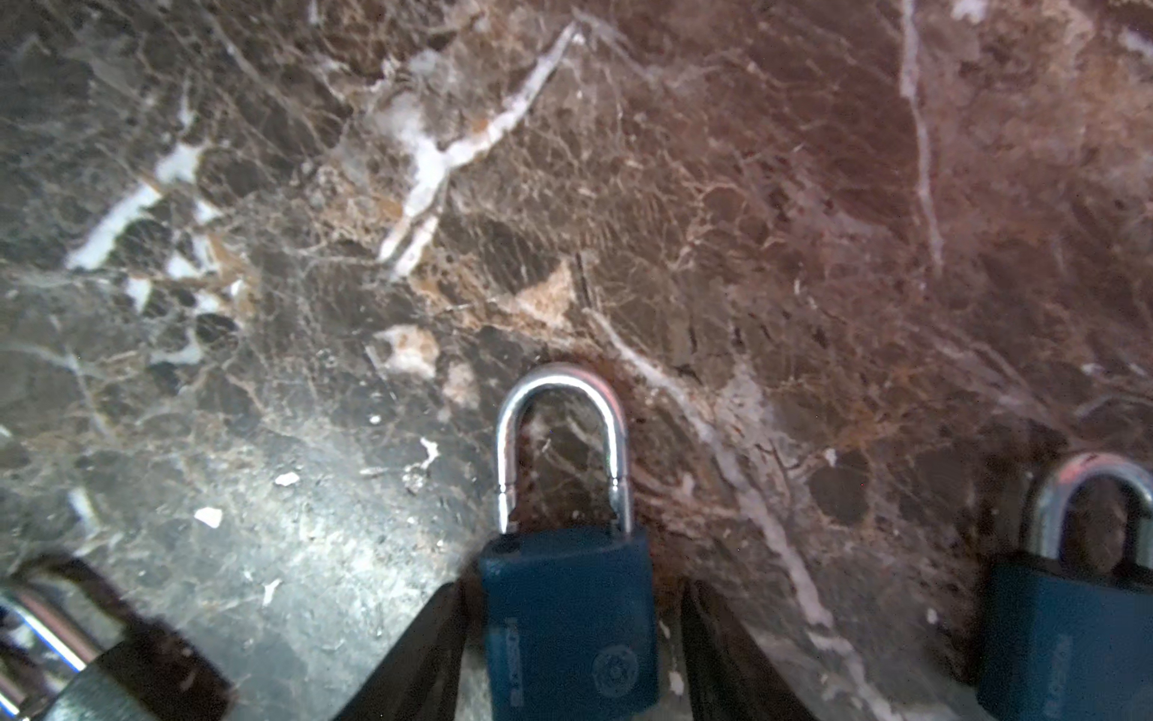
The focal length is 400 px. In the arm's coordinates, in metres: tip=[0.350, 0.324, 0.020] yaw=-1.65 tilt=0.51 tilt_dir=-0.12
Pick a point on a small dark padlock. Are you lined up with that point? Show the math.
Small dark padlock: at (570, 632)
Where the gripper would land: (567, 605)
Offset right in the picture ≈ 0.000 m
Offset up in the picture ≈ -0.001 m
Picture right, in the arm's axes = (cos(yaw), sin(yaw)) = (cos(-1.65), sin(-1.65)) = (-0.079, -0.997)
Picture up, in the arm's axes = (-sin(yaw), cos(yaw)) = (0.997, -0.079)
Move = offset right × picture right + offset up × picture up = 0.000 × (-0.079, -0.997) + (-0.001) × (0.997, -0.079) = (-0.001, 0.000) m
Goal = tip + move = (0.350, 0.324) + (-0.001, 0.000) = (0.349, 0.324) m
Distance to move = √((-0.001)² + 0.000²) = 0.001 m
Lined up (within 0.02 m)? 0.001 < 0.02, so yes
